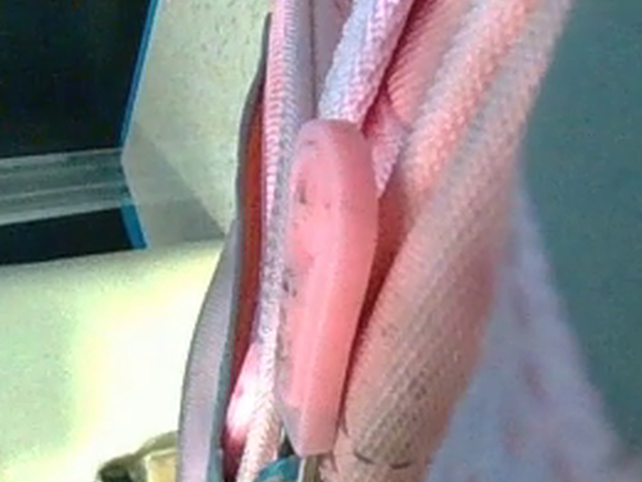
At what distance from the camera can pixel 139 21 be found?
737 mm

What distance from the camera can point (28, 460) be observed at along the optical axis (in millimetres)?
522

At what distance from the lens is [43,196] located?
0.86m

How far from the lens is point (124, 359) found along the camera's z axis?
55.3 cm

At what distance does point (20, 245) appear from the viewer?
2.808ft

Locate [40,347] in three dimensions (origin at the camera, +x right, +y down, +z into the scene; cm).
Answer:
(-14.3, 5.6, 54.0)

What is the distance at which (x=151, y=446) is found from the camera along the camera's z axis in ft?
1.78

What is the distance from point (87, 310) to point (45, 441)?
0.239 feet

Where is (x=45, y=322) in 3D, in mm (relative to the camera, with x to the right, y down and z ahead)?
(-142, 44, 545)

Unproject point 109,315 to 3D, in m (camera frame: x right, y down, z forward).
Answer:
(-0.112, 0.041, 0.558)

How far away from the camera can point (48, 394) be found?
0.53 meters

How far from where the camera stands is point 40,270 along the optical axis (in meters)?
0.56

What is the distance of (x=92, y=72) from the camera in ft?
2.55
